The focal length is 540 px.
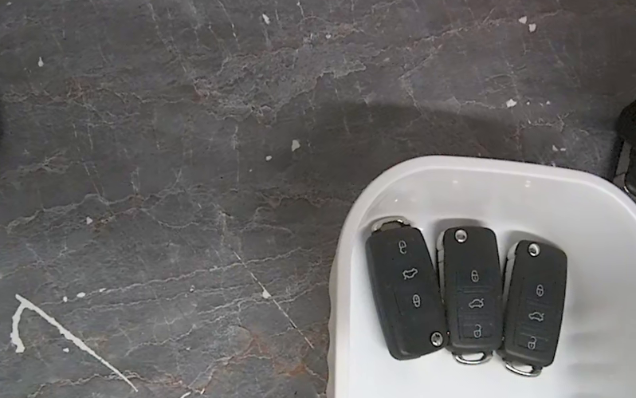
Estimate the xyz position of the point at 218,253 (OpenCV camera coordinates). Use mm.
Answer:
(-51, 27, 275)

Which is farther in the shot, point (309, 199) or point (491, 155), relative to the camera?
point (491, 155)

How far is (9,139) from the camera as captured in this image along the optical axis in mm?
269

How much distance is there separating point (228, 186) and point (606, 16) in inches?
10.62

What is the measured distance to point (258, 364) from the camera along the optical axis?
263mm

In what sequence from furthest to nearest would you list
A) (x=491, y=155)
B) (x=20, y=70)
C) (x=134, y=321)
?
(x=491, y=155)
(x=20, y=70)
(x=134, y=321)

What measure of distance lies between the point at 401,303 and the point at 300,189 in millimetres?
79

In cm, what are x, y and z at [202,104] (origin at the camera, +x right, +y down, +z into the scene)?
(-6.1, -4.5, 29.4)

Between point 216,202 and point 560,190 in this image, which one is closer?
point 560,190

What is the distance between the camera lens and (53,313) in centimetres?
25.2

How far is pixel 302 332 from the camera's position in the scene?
272 millimetres

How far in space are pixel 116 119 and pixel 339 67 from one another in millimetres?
124

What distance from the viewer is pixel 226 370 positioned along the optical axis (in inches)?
10.22

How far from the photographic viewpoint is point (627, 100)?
0.35 meters

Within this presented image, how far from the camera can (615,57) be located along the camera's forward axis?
1.183 ft

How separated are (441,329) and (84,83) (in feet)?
0.71

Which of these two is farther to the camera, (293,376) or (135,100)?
(135,100)

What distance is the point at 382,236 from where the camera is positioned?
279 millimetres

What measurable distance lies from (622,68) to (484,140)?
115 mm

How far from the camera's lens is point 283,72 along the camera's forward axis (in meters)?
0.31

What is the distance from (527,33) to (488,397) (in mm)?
211

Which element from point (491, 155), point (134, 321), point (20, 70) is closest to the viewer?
point (134, 321)

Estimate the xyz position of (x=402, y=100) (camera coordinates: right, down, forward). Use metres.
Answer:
(0.049, -0.051, 0.319)
